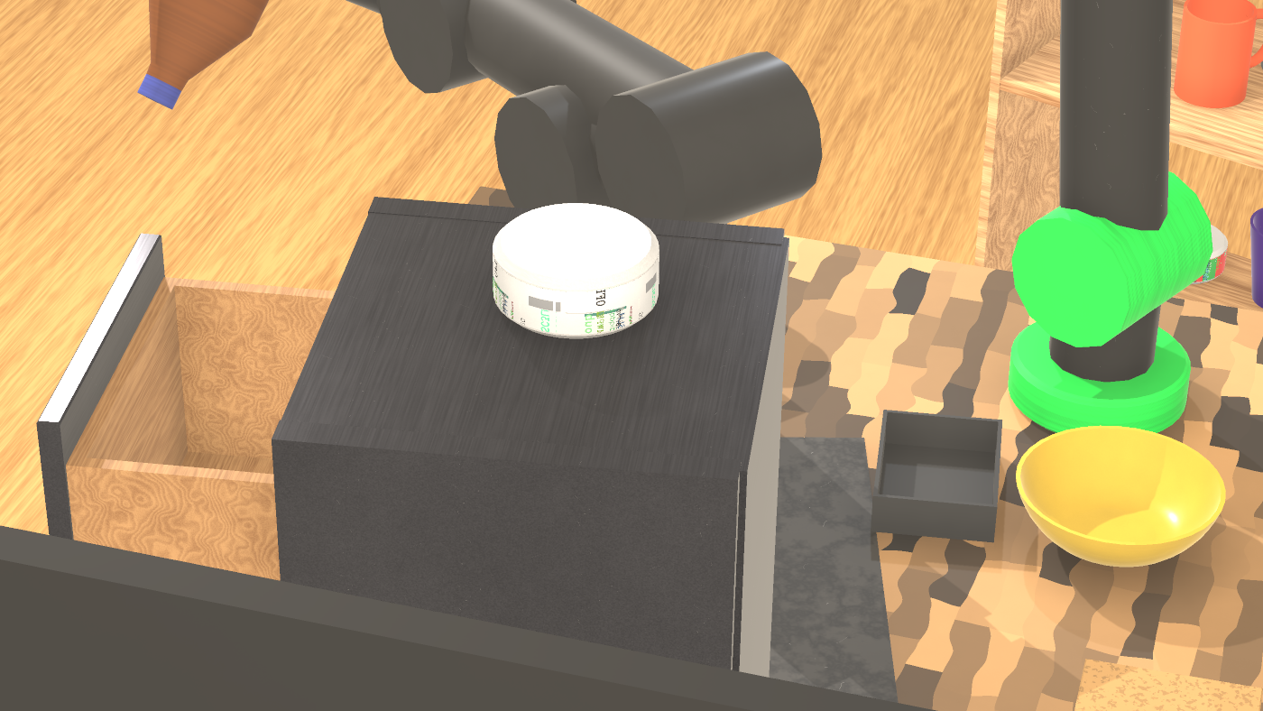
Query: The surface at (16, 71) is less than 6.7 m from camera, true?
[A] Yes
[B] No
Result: A
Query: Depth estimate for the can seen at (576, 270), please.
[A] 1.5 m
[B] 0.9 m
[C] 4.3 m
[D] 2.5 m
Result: A
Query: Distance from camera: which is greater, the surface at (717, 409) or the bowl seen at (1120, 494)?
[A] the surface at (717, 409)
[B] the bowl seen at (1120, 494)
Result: B
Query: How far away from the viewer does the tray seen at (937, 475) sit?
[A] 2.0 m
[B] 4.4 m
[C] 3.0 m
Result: A
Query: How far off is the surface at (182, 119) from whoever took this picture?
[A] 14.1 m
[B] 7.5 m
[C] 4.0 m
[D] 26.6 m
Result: C
